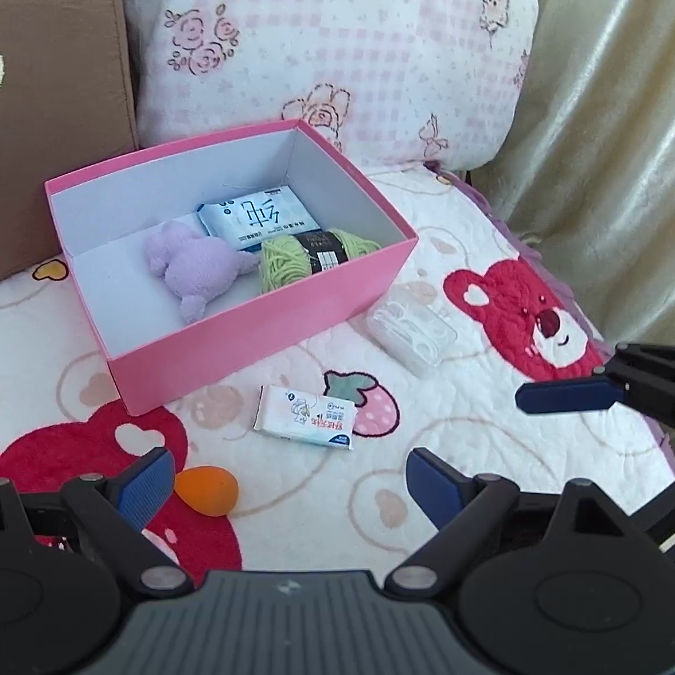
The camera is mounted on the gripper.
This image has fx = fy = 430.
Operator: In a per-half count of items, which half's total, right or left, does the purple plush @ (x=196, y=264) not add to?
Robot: right
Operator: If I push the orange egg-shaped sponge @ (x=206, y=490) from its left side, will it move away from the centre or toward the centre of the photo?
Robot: toward the centre
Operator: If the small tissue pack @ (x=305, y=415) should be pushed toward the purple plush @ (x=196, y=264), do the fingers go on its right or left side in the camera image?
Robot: right
